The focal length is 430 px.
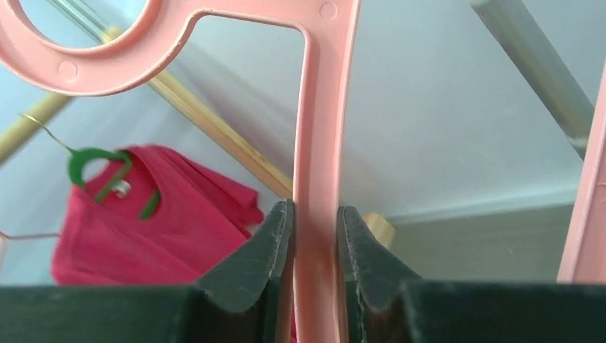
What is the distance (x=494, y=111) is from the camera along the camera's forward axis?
53.3 centimetres

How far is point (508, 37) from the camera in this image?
233 millimetres

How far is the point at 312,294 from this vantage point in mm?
139

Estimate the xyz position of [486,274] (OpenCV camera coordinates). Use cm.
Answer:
(25.0, 14.0, 57.8)

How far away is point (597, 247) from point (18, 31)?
0.666 ft

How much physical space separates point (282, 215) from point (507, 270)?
20.50 inches

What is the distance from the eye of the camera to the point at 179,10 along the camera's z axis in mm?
137

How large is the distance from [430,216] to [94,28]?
67.9 centimetres

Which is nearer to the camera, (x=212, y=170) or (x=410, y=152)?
(x=410, y=152)

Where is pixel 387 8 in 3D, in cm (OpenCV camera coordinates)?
(9.9, -19.0, 49.5)

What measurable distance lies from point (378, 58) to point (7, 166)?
0.561 m

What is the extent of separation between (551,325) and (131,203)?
666 mm

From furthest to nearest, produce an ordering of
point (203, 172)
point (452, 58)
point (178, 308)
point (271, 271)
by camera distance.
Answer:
point (203, 172) → point (452, 58) → point (271, 271) → point (178, 308)

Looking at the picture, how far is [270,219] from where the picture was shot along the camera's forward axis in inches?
5.02

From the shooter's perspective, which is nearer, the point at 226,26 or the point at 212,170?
the point at 226,26

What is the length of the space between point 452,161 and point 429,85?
5.63 inches

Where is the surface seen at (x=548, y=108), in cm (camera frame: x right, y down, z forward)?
(15.1, -3.9, 25.6)

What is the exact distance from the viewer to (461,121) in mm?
570

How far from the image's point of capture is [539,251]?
53.8 centimetres

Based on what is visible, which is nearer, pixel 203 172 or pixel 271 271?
pixel 271 271

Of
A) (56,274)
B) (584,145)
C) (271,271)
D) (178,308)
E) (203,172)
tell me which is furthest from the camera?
(203,172)

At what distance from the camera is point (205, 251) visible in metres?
0.670

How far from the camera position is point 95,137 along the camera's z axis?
761 millimetres
